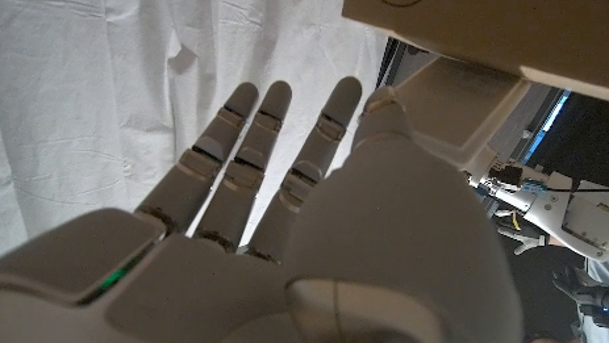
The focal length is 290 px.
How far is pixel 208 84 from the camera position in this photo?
73.3 centimetres

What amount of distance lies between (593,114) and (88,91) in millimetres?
2161

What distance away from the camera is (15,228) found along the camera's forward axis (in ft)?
1.979

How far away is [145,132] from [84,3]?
258 mm

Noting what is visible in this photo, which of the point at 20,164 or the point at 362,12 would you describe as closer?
the point at 362,12

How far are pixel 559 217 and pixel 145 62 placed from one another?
775mm

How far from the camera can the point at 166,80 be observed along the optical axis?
2.175 ft

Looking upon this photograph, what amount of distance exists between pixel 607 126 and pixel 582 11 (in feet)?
6.609

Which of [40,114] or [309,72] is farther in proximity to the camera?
[309,72]

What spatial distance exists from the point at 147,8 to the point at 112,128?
0.248 metres

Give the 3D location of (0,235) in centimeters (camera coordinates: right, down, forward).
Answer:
(-63.1, 12.4, 59.3)

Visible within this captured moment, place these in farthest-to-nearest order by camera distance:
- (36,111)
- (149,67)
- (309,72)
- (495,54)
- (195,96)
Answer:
(309,72) → (195,96) → (149,67) → (36,111) → (495,54)

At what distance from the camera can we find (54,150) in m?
0.585

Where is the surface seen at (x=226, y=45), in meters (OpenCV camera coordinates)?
(-0.197, -0.295, 0.749)

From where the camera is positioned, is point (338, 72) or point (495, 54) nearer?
point (495, 54)

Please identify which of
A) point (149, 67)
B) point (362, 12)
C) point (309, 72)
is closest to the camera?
point (362, 12)

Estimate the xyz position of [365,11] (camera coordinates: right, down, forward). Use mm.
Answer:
(31, -77, 156)

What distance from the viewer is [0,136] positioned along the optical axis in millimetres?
529

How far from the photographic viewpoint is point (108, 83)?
0.608 metres

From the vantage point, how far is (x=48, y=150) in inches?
22.79

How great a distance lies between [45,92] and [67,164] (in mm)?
145

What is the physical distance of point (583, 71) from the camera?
11.3cm

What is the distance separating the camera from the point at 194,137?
74.7 centimetres
